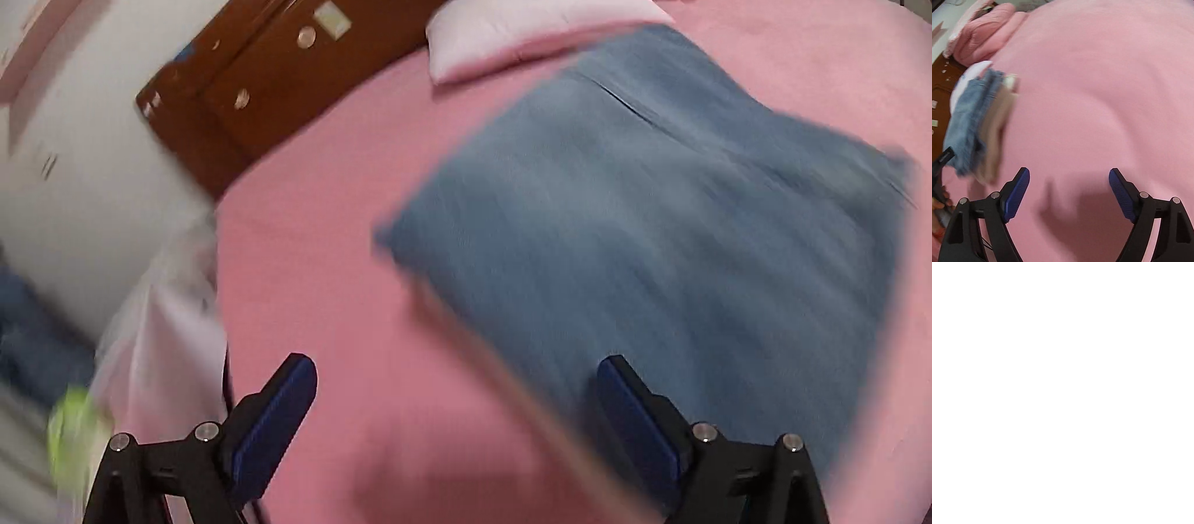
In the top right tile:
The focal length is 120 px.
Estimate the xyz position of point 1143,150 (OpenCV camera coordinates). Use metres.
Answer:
(0.081, 0.018, 0.105)

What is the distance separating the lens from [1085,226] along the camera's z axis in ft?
0.351

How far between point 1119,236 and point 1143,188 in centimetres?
6.0

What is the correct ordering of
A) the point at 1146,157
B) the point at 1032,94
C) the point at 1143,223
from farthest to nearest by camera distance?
1. the point at 1032,94
2. the point at 1146,157
3. the point at 1143,223

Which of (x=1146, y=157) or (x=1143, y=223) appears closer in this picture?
(x=1143, y=223)

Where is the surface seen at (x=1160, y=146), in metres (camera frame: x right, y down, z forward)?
(0.099, 0.014, 0.097)

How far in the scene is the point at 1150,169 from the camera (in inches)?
3.76

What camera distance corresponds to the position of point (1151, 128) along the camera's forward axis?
10.5 cm

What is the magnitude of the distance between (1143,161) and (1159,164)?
0.019 meters

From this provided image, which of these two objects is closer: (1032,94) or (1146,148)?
(1146,148)

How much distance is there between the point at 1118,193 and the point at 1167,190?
62 millimetres

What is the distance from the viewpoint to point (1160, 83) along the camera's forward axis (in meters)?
0.108

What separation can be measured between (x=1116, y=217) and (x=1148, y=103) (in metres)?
0.129

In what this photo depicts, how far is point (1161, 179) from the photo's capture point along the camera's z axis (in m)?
0.086

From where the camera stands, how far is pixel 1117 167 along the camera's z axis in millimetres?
113

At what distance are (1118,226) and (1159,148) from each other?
0.093 meters

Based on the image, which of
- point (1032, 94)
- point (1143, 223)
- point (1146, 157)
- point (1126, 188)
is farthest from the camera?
point (1032, 94)

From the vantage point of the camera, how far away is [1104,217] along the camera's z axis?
0.102 meters

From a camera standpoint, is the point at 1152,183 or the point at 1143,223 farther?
the point at 1152,183

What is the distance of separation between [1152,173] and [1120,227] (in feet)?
0.220

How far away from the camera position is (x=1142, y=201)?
5.4 centimetres

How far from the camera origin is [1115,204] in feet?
0.336

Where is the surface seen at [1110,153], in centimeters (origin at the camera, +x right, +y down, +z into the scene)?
(5.0, 2.3, 12.1)
